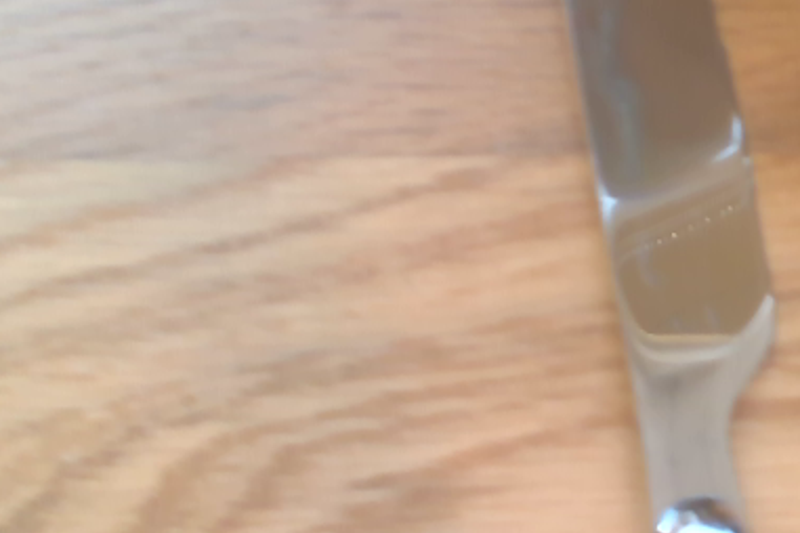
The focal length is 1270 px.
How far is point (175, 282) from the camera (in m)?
0.150
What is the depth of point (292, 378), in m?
0.149
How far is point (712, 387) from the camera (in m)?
0.150
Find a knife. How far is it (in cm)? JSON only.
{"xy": [658, 87], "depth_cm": 15.3}
